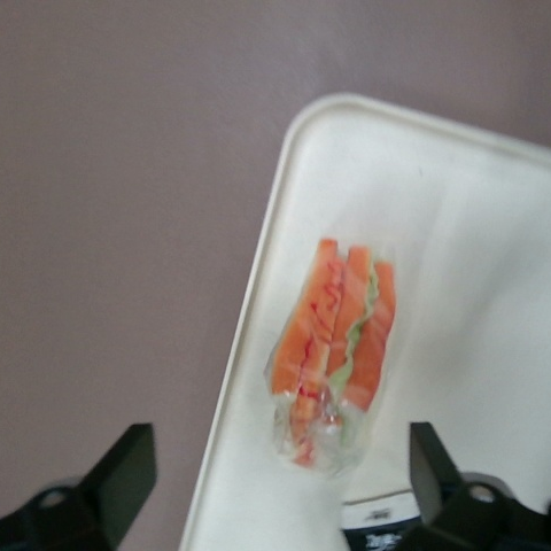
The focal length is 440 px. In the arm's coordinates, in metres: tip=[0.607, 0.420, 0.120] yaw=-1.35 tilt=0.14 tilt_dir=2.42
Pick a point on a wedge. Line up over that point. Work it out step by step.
Wedge: at (336, 346)
Going straight down, the gripper lands at: (316, 334)
Error right in the image ≈ 0.011 m
Error up in the image ≈ -0.006 m
Image right, in the arm's axes = (cos(yaw), sin(yaw)) = (cos(-1.35), sin(-1.35)) = (0.219, -0.976)
Image up, in the arm's axes = (-sin(yaw), cos(yaw)) = (0.976, 0.219)
Move = error right * image right + error up * image up = 0.011 * (0.219, -0.976) + (-0.006) * (0.976, 0.219) = (-0.003, -0.012) m
Goal = tip + move = (0.607, 0.420) + (-0.003, -0.012) = (0.604, 0.408) m
Distance to move = sqrt((-0.003)^2 + (-0.012)^2) = 0.012 m
Lined up before the move (within 0.02 m)? 0.012 < 0.02, so yes
